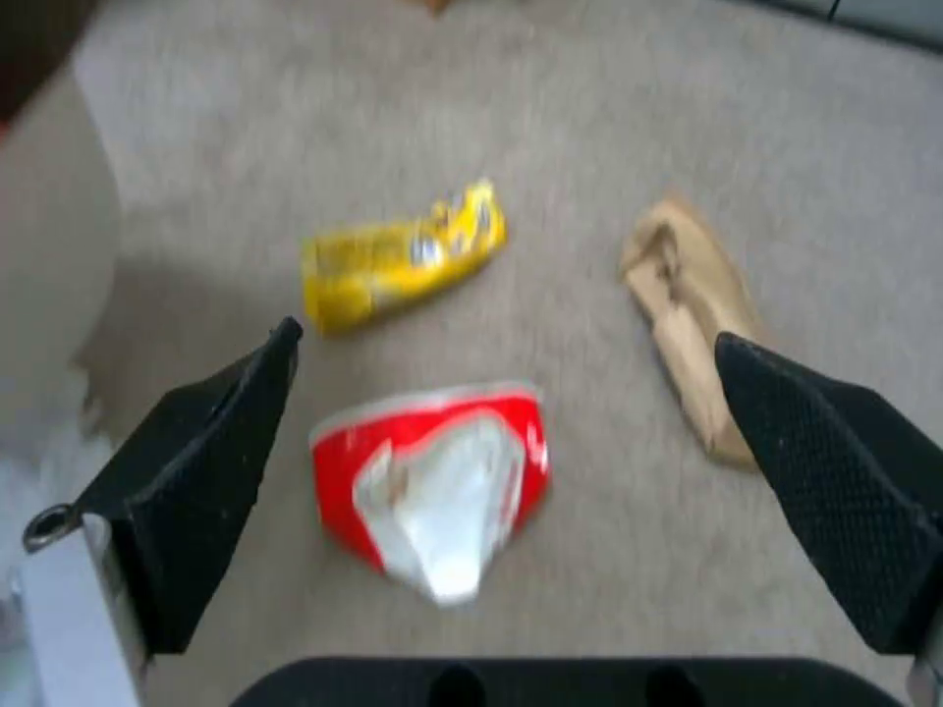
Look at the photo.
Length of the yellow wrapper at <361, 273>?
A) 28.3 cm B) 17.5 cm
B) 17.5 cm
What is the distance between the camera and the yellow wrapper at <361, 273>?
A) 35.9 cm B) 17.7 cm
A) 35.9 cm
